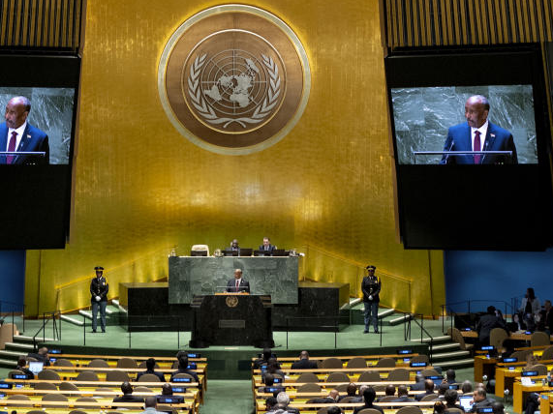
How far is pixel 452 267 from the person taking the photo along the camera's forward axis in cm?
2375

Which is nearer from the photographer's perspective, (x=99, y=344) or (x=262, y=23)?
(x=99, y=344)

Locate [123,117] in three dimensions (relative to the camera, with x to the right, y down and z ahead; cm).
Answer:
(-354, -207, 2255)

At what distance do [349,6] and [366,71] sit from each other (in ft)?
5.09

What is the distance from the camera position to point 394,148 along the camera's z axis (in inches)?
756

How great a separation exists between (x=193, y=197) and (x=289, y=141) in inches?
103

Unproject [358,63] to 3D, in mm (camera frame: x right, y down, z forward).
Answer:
(1907, -3338, 22817)

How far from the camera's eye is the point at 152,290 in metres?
20.7

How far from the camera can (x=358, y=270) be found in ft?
75.3

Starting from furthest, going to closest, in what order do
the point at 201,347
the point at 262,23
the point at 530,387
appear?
the point at 262,23
the point at 201,347
the point at 530,387

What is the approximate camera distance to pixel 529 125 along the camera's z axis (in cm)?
1874

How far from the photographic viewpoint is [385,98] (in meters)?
22.6

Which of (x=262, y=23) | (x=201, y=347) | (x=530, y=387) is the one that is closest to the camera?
(x=530, y=387)

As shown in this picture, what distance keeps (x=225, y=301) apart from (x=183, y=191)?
532cm

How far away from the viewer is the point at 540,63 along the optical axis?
18.9 metres

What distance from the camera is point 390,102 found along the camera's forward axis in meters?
19.1

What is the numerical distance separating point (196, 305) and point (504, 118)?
686 cm

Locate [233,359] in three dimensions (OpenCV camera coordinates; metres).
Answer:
(-0.79, 2.82, 18.08)

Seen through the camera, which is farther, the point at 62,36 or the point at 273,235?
the point at 273,235

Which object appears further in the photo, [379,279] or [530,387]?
[379,279]

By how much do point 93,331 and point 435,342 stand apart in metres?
7.03

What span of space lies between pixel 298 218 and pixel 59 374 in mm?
9394

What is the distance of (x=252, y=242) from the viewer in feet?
76.1
